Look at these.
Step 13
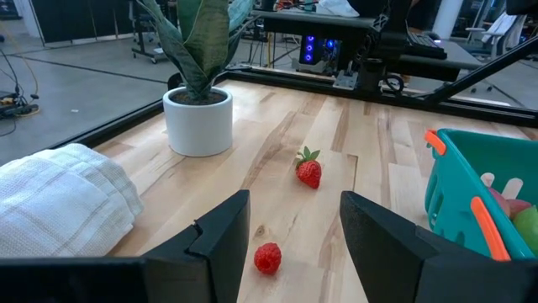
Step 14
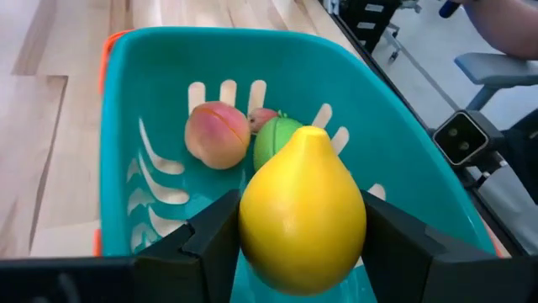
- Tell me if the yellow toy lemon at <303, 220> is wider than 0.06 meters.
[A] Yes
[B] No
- B
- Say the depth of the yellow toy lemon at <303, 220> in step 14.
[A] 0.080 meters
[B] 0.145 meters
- A
